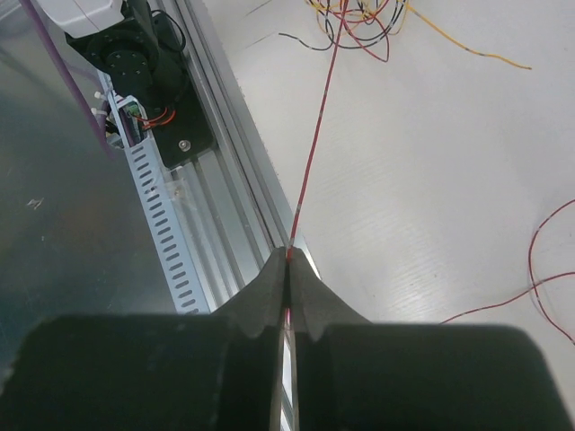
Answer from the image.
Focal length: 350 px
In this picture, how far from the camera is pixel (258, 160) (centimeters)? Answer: ~40 centimeters.
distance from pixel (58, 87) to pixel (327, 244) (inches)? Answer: ~17 inches.
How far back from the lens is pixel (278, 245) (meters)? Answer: ~0.38 meters.
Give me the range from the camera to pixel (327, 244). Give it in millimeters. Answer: ~366 millimeters.
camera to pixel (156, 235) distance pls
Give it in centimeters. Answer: ~41 centimeters.
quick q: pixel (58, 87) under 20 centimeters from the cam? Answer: No.
